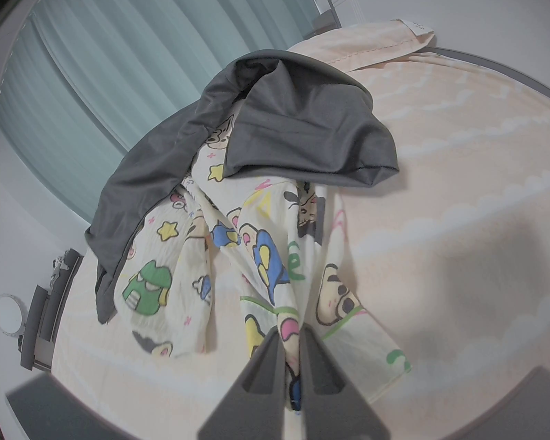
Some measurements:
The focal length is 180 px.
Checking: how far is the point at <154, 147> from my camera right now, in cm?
21.2 centimetres

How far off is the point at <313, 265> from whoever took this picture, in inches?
3.6 inches

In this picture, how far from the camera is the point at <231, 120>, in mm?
174 millimetres

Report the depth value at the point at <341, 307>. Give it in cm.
7.8 centimetres

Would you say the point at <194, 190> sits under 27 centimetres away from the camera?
Yep

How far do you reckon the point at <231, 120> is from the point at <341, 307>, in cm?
19.3 centimetres

